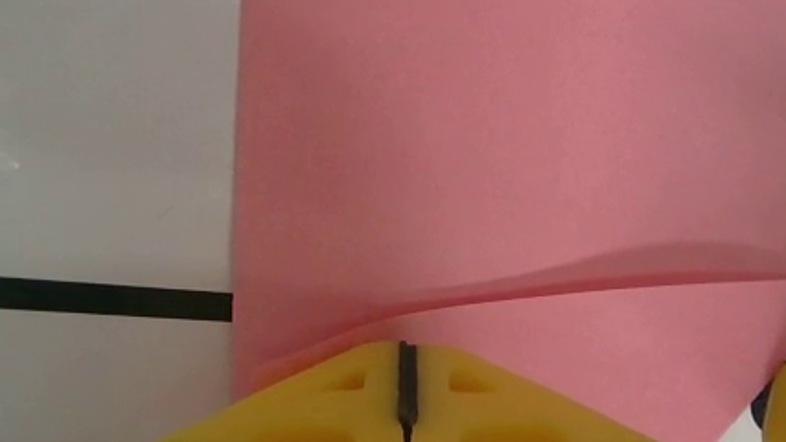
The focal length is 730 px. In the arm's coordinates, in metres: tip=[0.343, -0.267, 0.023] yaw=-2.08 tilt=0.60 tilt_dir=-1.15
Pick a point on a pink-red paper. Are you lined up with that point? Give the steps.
Pink-red paper: at (531, 140)
Going straight down, the gripper lands at: (371, 350)
Offset right in the image ~ 0.027 m
Offset up in the image ~ 0.031 m
Image right, in the arm's axes = (cos(yaw), sin(yaw)) = (cos(-2.08), sin(-2.08)) = (-0.487, -0.873)
Image up, in the arm's axes = (-sin(yaw), cos(yaw)) = (0.873, -0.487)
Move = offset right * image right + offset up * image up = 0.027 * (-0.487, -0.873) + 0.031 * (0.873, -0.487) = (0.014, -0.039) m
Target = tip + move = (0.343, -0.267) + (0.014, -0.039) = (0.357, -0.306) m
Distance to move = sqrt(0.014**2 + (-0.039)**2) = 0.041 m
Lined up (within 0.02 m)? 0.041 >= 0.02, so no
